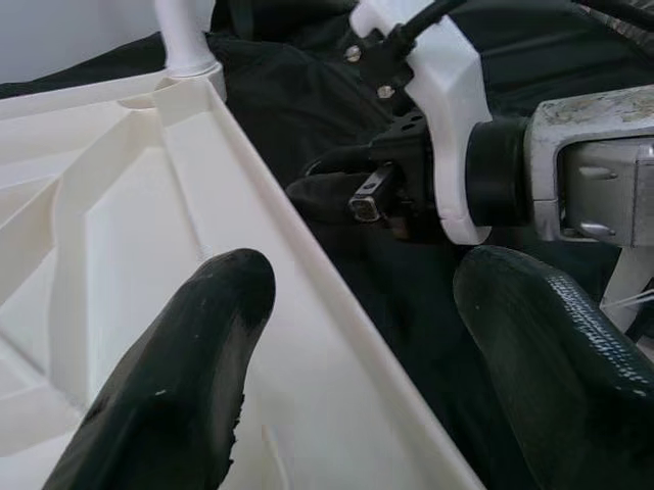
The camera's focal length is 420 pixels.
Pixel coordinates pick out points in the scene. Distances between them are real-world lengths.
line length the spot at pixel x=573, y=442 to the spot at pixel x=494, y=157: 4.8 inches
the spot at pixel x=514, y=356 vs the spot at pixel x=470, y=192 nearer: The spot at pixel x=514, y=356
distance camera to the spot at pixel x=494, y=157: 6.4 inches
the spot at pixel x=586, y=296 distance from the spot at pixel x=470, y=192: 4.3 inches
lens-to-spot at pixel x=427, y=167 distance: 7.0 inches
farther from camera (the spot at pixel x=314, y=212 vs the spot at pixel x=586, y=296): The spot at pixel x=314, y=212
